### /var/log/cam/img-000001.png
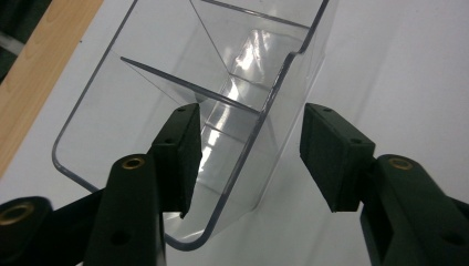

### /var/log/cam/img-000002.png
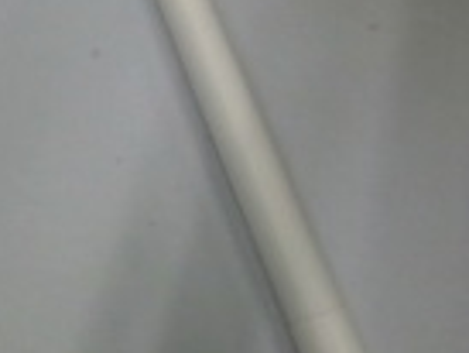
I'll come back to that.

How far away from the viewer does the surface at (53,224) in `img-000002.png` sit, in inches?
Close to 6.6 inches.
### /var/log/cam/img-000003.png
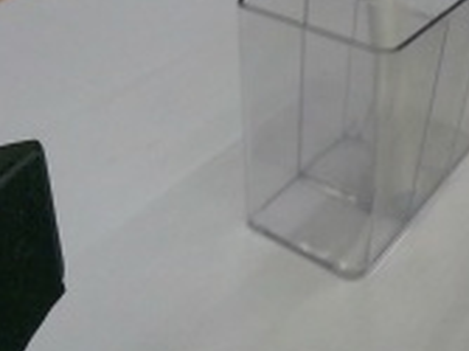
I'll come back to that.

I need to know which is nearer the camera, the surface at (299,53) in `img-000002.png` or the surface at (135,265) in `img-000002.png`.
The surface at (135,265) in `img-000002.png` is closest.
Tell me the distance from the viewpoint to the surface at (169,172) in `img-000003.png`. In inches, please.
Approximately 12.1 inches.
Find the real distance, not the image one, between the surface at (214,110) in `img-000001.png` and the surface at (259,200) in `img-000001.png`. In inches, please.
I'd say 2.9 inches.
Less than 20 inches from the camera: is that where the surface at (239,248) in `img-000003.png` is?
Yes
